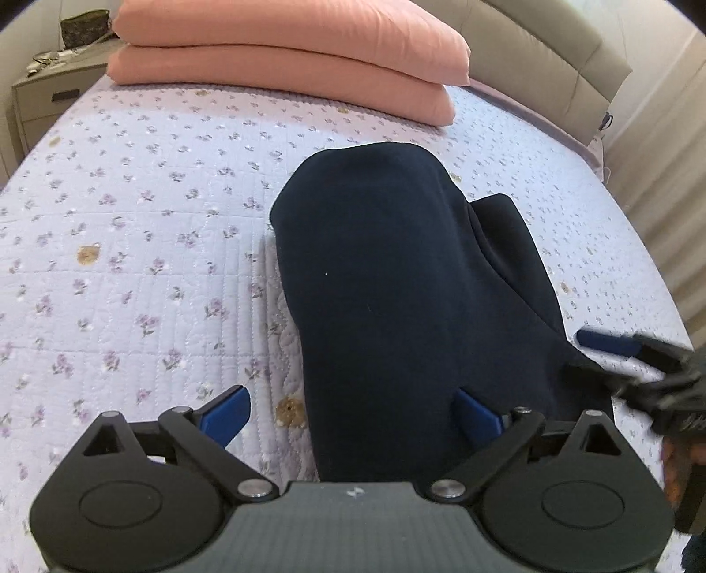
What is the depth value of the point at 214,376? Spell it out. Answer: One hundred ninety-three millimetres
Distance of the point at 414,335 from the lens? Spell it out. Answer: One hundred sixty-six millimetres
Compute the depth of the point at 342,113 in camera coordinates. Spell it out. Answer: Four hundred forty-four millimetres
